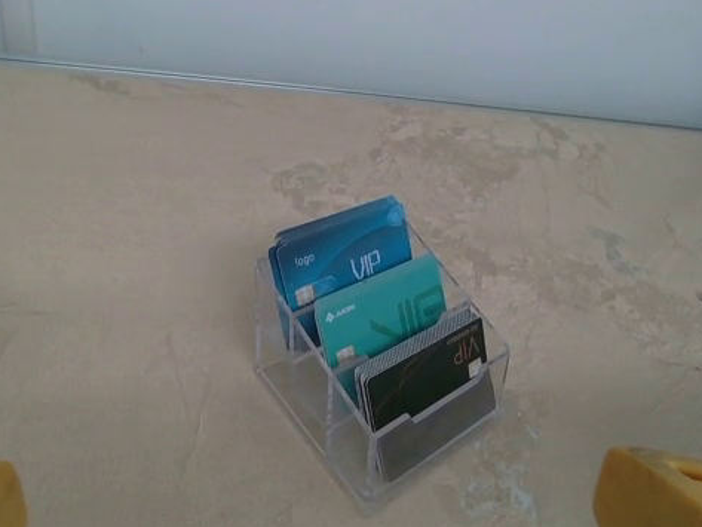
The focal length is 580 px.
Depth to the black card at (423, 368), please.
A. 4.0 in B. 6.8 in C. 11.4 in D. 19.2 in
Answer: C
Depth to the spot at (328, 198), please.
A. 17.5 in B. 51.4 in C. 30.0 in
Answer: A
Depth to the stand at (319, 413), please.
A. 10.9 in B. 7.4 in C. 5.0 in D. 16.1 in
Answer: A
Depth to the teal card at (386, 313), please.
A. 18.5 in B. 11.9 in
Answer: B
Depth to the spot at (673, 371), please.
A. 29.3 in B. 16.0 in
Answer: B
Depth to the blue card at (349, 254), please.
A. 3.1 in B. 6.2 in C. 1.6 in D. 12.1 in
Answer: D
